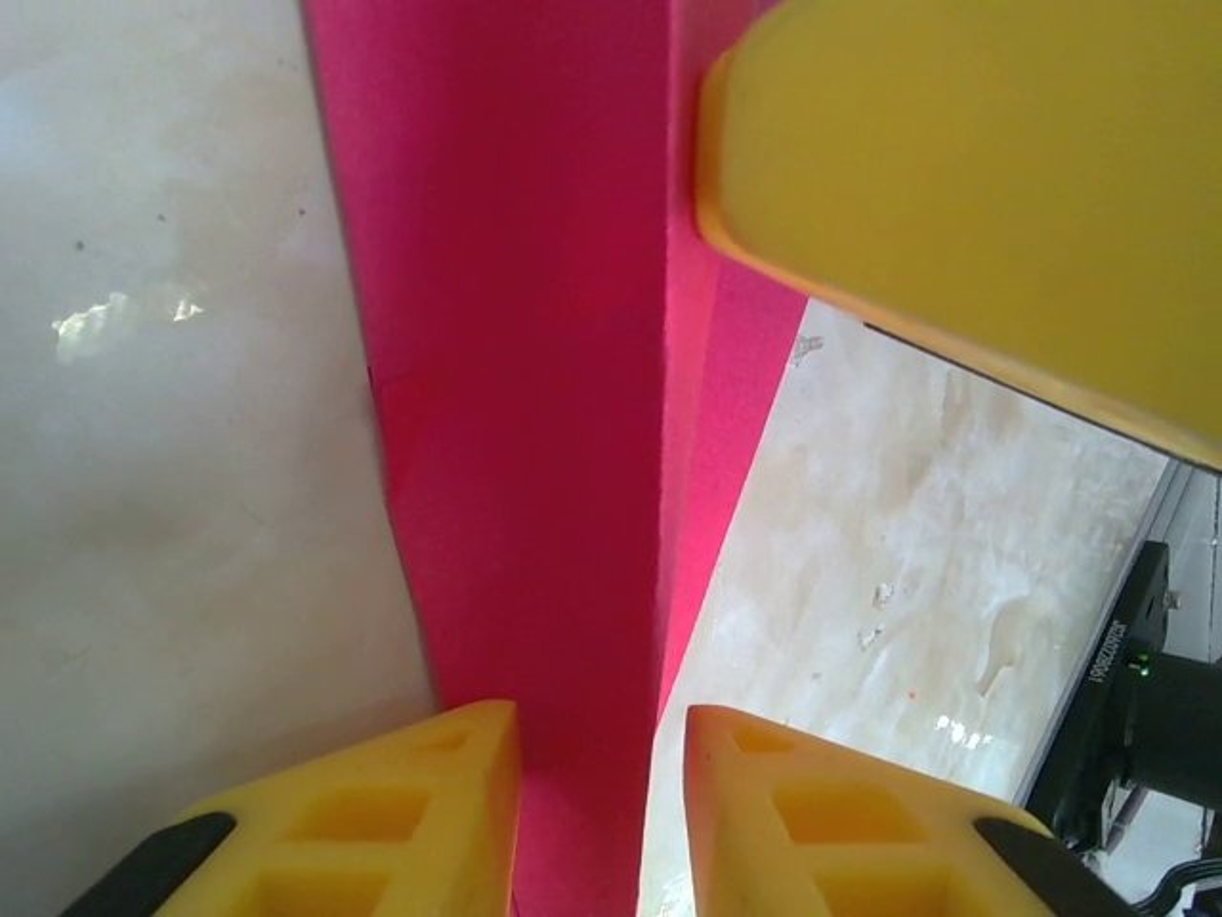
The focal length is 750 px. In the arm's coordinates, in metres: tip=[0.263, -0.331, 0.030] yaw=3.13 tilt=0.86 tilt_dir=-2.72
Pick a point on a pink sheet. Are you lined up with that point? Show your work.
Pink sheet: pixel (575, 367)
Spot straight below the gripper: (605, 739)
Offset right in the image ≈ -0.009 m
Offset up in the image ≈ 0.046 m
Image right, in the arm's axes = (cos(yaw), sin(yaw)) = (cos(3.13), sin(3.13)) = (-1.000, 0.012)
Image up, in the arm's axes = (-sin(yaw), cos(yaw)) = (-0.012, -1.000)
Move = offset right × image right + offset up × image up = -0.009 × (-1.000, 0.012) + 0.046 × (-0.012, -1.000) = (0.008, -0.046) m
New position = tip + move = (0.263, -0.331) + (0.008, -0.046) = (0.271, -0.377) m
Distance to move = √(0.008² + (-0.046)²) = 0.047 m
Lined up (within 0.02 m)? 0.047 ≥ 0.02, so no
